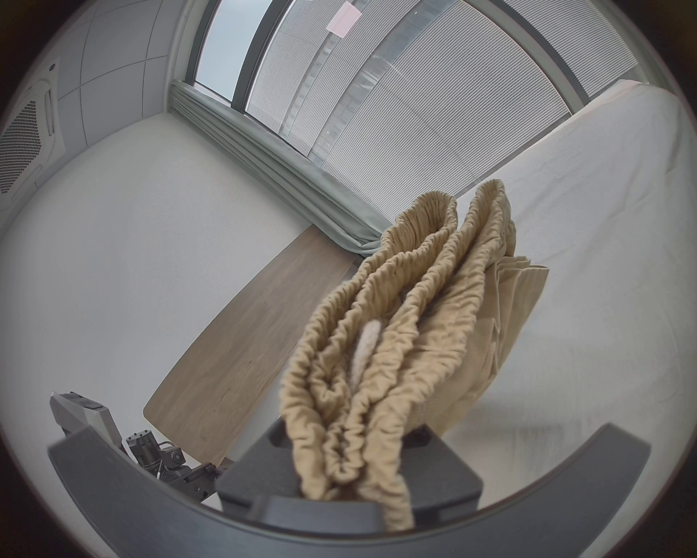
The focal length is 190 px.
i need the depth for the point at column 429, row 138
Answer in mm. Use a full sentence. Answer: The point at column 429, row 138 is at a depth of 798 mm.
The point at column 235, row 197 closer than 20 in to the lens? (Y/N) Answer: N
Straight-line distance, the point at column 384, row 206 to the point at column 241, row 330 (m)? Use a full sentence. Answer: A straight line from the point at column 384, row 206 to the point at column 241, row 330 would be 1.087 m long.
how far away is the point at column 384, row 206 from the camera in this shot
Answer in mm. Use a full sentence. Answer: Along the camera's viewing axis, the point at column 384, row 206 is 1168 mm out.
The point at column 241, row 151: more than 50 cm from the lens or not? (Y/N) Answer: Y
